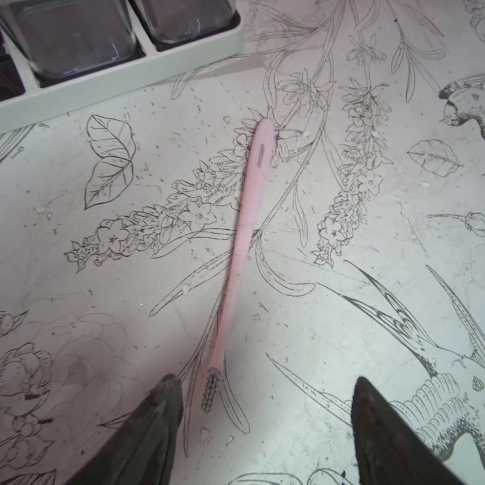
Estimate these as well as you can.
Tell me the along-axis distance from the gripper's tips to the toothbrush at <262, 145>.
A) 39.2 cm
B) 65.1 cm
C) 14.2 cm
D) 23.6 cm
C) 14.2 cm
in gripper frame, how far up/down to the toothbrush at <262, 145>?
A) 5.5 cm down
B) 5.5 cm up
B) 5.5 cm up
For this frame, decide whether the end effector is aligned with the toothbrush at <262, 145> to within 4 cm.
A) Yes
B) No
B) No
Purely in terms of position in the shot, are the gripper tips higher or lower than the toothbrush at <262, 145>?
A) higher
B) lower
B) lower
